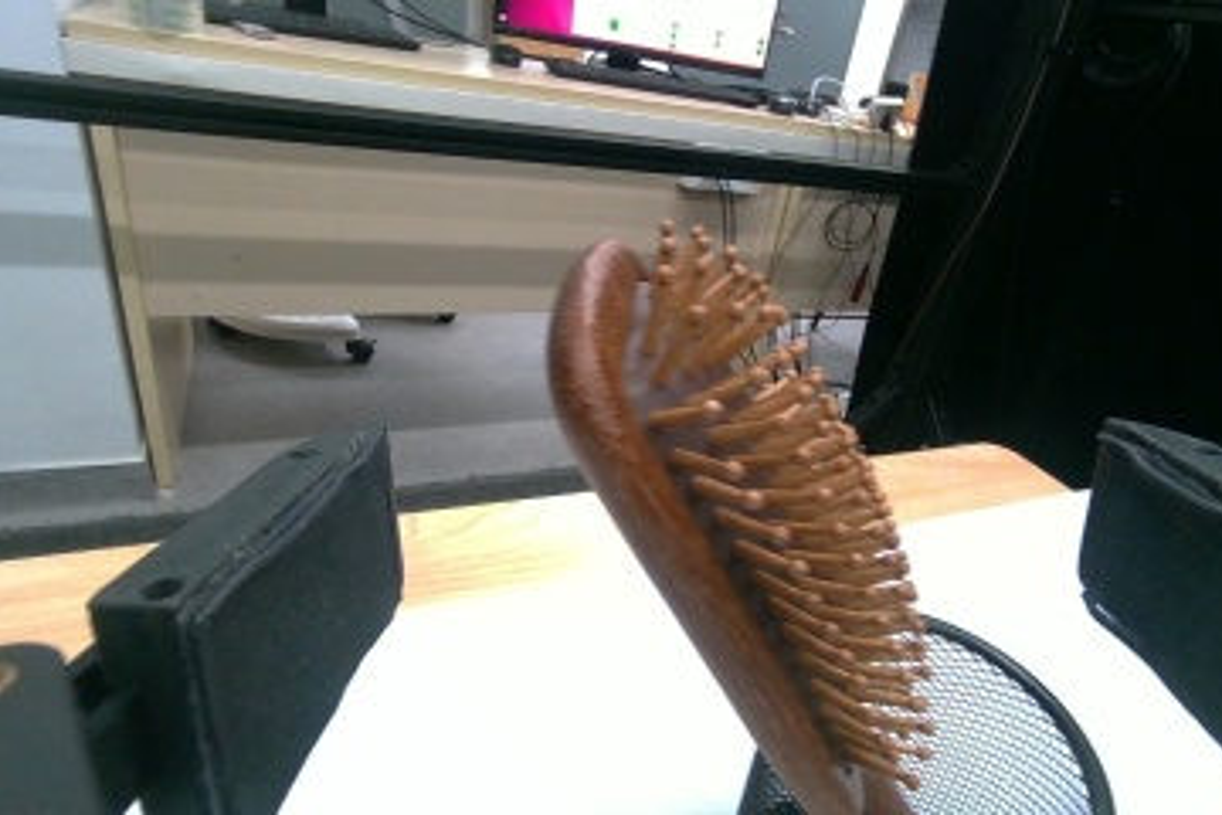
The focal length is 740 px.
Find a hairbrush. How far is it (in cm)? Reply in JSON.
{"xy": [724, 466], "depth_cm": 11.7}
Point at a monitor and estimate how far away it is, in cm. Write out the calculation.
Position in the image: (707, 35)
Endpoints: (534, 39), (772, 39)
Apparent span = 772 − 534 = 238 px
Actual span ≈ 52.5 cm
Depth = focal length × actual span / apparent span = 740 × 52.5 / 238 = 163.2 cm
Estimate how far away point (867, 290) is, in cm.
168.0
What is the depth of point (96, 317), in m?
1.09
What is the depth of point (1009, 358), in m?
1.43
